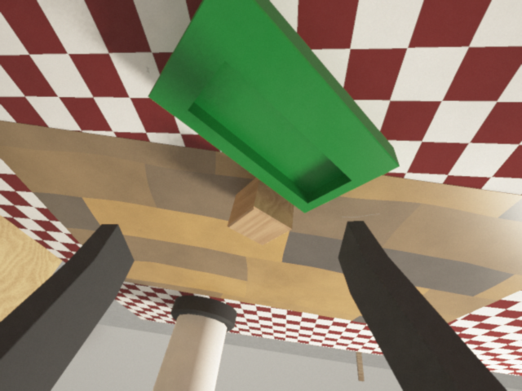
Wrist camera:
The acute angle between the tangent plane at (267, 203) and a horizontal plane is 90°.
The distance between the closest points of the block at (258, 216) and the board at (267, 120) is 0.4 centimetres.
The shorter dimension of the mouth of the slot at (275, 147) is 2.8 centimetres.
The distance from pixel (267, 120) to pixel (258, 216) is 4.9 centimetres.
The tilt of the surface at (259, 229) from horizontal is 0°.
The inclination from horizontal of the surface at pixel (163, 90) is 0°.
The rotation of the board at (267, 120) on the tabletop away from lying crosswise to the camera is 42°.
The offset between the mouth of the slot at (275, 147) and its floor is 0.8 centimetres.
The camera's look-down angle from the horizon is 41°.
